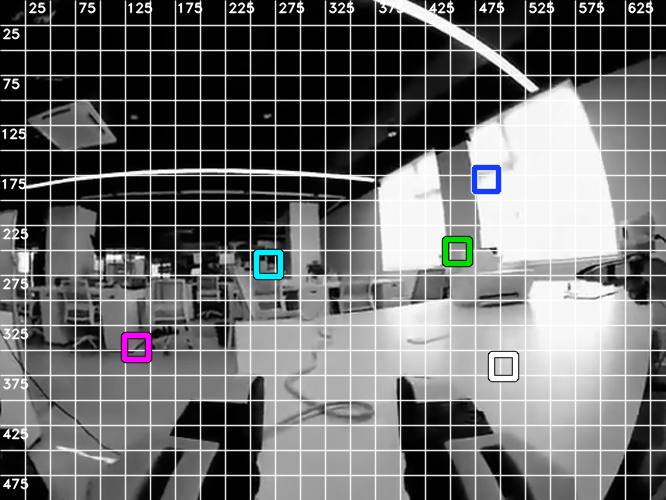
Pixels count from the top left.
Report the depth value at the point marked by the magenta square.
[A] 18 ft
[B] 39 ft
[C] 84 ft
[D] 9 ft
D

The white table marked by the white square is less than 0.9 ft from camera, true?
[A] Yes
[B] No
B

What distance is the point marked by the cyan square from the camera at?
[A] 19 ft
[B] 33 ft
A

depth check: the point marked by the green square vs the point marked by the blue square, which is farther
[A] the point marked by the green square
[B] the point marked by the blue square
A

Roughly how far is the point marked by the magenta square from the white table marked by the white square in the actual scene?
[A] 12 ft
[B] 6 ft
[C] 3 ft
A

